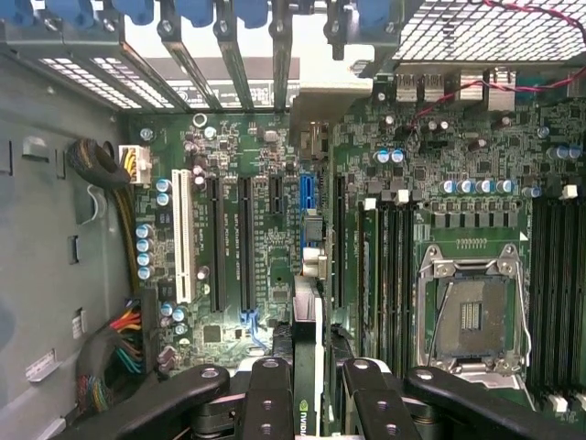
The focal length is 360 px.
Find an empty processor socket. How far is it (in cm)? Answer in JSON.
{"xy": [472, 315], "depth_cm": 25.4}
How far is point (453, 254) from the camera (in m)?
0.25
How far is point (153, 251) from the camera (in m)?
0.24
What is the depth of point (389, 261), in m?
0.25
